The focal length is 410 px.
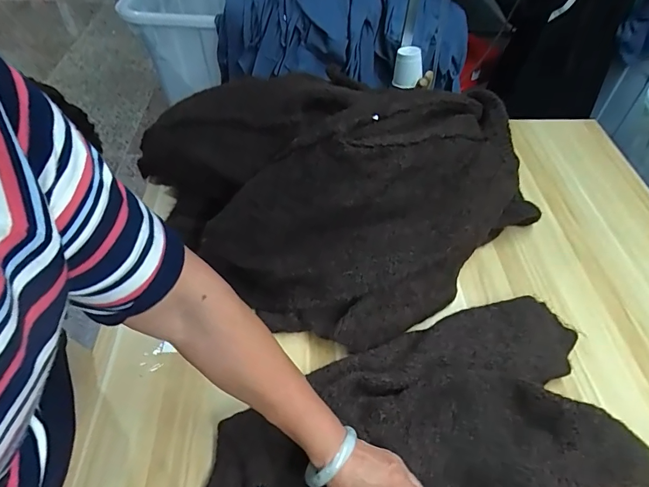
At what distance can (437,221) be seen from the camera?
0.59 m

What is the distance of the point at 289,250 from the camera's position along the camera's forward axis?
0.57 meters

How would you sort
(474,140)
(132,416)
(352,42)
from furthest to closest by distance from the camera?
(352,42), (474,140), (132,416)

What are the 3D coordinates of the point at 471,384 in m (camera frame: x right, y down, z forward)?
(0.182, 0.174, 0.510)

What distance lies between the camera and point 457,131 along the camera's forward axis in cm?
63.4

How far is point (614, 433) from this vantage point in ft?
1.53

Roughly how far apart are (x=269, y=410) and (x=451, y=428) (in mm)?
235

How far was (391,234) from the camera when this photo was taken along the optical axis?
58.0cm

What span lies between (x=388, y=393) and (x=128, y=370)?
34.4cm

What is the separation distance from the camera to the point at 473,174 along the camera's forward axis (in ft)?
2.06

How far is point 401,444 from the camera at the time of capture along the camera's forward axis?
487mm

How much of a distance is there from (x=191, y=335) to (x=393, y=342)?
0.982 ft

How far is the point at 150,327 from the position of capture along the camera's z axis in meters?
0.37

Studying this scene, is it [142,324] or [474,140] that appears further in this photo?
[474,140]

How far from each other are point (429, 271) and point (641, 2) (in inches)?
57.40

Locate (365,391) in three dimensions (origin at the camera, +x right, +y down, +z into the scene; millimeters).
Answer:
(52, 188, 524)

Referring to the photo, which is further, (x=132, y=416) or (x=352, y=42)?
(x=352, y=42)

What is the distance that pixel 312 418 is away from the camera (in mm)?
402

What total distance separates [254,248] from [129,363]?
22.6 cm

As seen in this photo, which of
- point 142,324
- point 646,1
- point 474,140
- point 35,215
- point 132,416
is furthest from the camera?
point 646,1

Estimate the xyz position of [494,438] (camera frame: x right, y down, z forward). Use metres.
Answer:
(0.195, 0.224, 0.474)

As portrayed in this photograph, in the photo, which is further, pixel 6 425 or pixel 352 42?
pixel 352 42

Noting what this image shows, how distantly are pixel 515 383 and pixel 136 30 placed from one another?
125.6 cm
